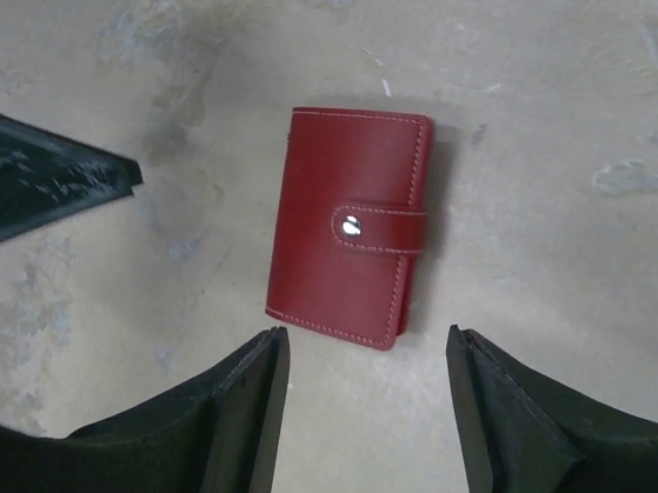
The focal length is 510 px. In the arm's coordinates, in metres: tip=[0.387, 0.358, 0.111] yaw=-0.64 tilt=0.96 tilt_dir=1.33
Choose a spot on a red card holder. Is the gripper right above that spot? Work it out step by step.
Red card holder: pixel (350, 220)
Spot straight below the gripper: (467, 297)
Error right in the image ≈ -0.045 m
Error up in the image ≈ 0.034 m
Image right, in the arm's axes = (cos(yaw), sin(yaw)) = (cos(-0.64), sin(-0.64)) = (0.802, -0.597)
Image up, in the arm's axes = (-sin(yaw), cos(yaw)) = (0.597, 0.802)
Move = error right × image right + error up × image up = -0.045 × (0.802, -0.597) + 0.034 × (0.597, 0.802) = (-0.016, 0.054) m
Goal = tip + move = (0.387, 0.358) + (-0.016, 0.054) = (0.371, 0.412) m
Length of the move = √((-0.016)² + 0.054²) = 0.056 m
Lined up (within 0.02 m)? 0.056 ≥ 0.02, so no
